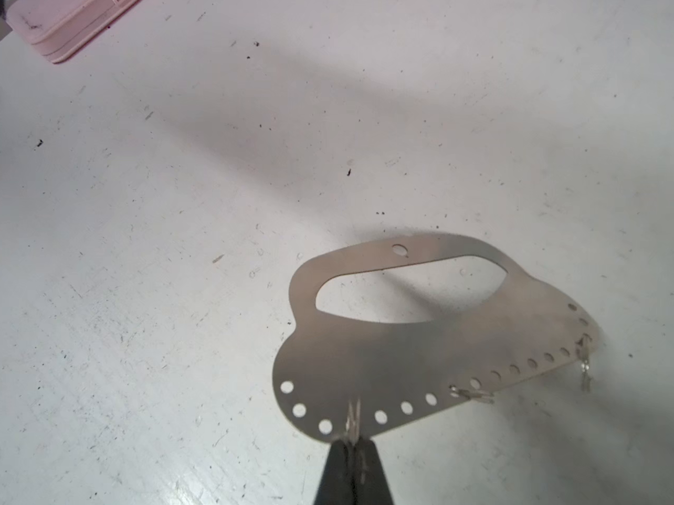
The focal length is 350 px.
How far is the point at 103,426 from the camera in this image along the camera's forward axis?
0.211 metres

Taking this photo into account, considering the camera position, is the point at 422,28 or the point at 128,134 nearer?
the point at 422,28

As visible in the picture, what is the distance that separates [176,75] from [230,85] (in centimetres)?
6.1

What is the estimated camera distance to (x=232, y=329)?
0.216 meters

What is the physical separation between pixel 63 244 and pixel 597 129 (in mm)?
376

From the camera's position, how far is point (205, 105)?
0.302 metres

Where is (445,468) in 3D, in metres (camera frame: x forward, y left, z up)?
(0.162, -0.051, -0.094)

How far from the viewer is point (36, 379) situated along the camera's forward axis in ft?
0.770

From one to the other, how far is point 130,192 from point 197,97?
93mm

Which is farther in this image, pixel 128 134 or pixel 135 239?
pixel 128 134

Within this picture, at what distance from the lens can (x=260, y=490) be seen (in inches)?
6.98

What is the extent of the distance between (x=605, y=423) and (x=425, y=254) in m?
0.112

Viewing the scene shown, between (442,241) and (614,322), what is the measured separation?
92 mm

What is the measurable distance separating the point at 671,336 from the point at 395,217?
14.7 cm

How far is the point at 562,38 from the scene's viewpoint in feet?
0.798

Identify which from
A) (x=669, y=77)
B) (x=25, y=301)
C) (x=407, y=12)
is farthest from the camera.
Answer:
(x=407, y=12)

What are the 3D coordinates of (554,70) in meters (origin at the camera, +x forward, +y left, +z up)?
(0.234, -0.147, 0.115)

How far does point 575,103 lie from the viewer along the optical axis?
0.221m

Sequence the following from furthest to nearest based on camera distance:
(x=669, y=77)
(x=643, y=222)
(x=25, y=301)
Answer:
(x=25, y=301) → (x=669, y=77) → (x=643, y=222)

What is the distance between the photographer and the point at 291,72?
0.963ft

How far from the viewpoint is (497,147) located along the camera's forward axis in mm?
221

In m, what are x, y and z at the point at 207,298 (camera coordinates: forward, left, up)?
(0.228, 0.081, -0.027)
